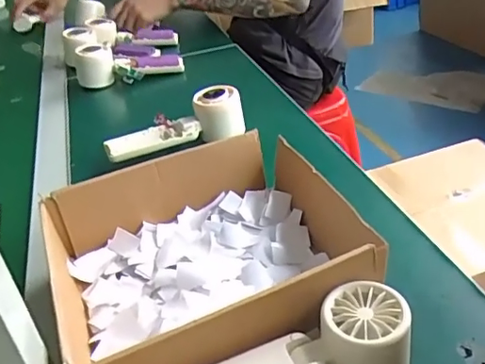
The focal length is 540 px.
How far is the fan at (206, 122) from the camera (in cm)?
64.7
